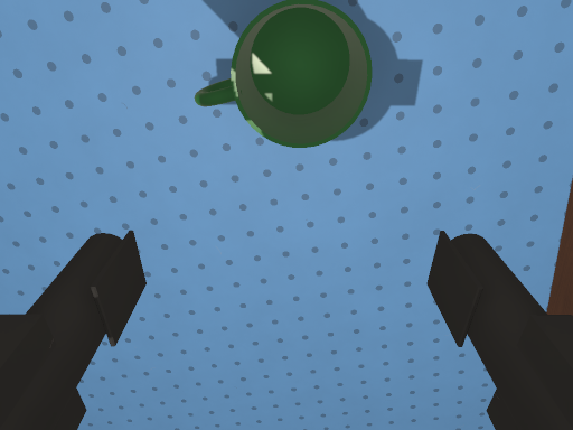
Estimate the camera's range to the mug @ (297, 74).
12.3 inches
How much further from the camera does pixel (49, 127) appear to be than pixel (5, 9)?
1.8 inches
From where the camera is, is pixel (252, 263) the more distant one compared to pixel (481, 147)? (Y/N)
Y
